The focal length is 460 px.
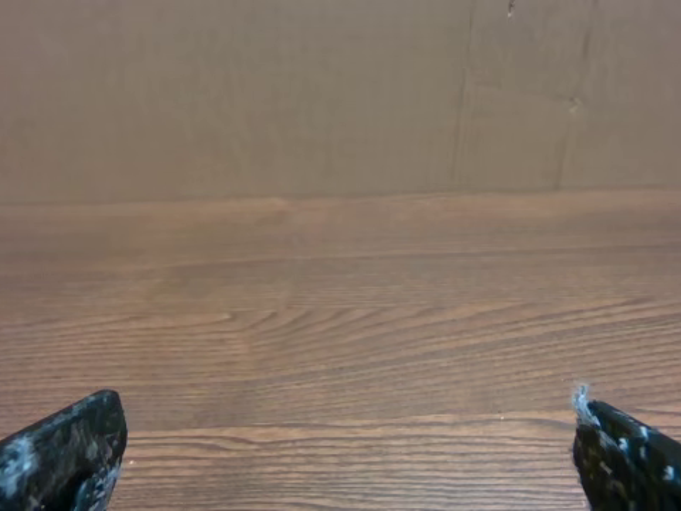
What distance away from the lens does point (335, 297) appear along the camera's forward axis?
0.42 metres

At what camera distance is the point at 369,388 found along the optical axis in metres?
0.32

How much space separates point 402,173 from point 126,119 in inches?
13.86

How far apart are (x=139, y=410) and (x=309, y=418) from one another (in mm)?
116

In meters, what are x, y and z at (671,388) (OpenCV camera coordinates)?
(0.234, 0.094, 0.313)

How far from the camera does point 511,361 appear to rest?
343mm

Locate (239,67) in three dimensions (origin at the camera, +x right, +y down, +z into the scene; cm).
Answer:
(-11.9, -22.1, 54.5)

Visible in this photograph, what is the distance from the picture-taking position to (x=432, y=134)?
58.6cm

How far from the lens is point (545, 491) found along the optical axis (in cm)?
25.3

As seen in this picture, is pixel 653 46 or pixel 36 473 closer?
pixel 36 473

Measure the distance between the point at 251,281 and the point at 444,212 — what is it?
0.844ft

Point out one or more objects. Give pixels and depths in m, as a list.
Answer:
- brown cardboard wall (327,85): 0.556 m

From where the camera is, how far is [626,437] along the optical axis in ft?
0.25

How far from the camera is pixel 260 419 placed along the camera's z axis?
0.30 m

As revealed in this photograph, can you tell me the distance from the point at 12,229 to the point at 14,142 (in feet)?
0.38

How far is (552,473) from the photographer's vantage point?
26.2 centimetres

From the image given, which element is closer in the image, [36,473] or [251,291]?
[36,473]

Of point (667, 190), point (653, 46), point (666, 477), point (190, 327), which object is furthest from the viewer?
point (667, 190)
